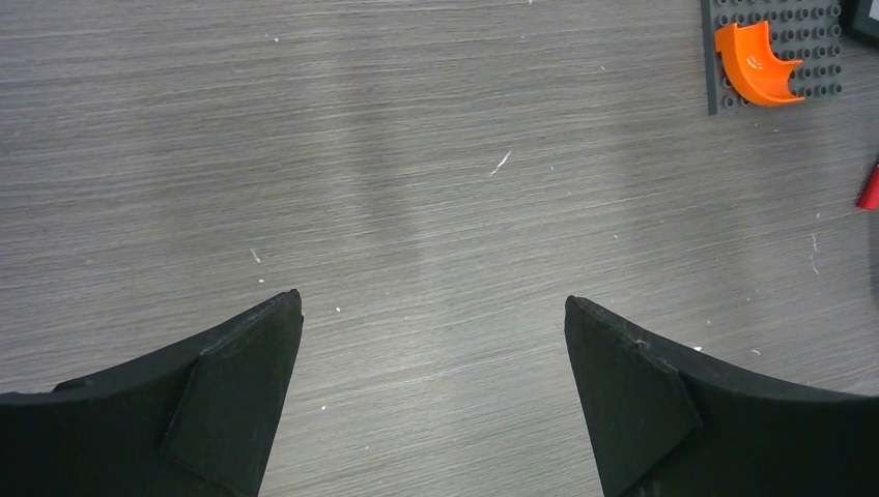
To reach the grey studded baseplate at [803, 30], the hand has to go right.
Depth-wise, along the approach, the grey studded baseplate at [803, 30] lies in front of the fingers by 303 mm.
